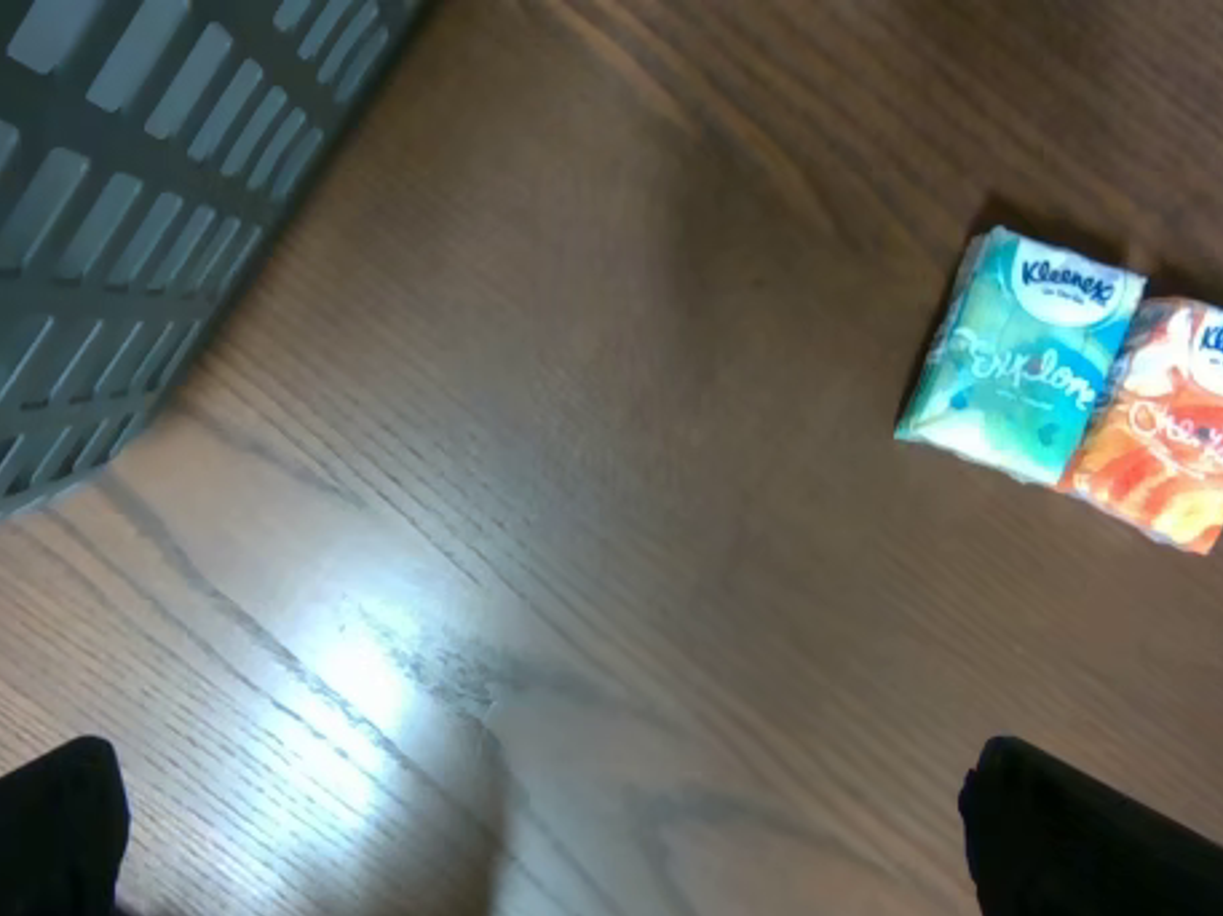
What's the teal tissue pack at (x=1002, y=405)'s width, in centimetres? 5.3 centimetres
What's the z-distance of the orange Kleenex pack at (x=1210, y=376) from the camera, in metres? 0.278 metres
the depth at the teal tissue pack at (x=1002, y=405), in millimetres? 284 millimetres
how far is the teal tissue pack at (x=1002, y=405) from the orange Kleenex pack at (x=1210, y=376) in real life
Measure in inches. 2.6 inches
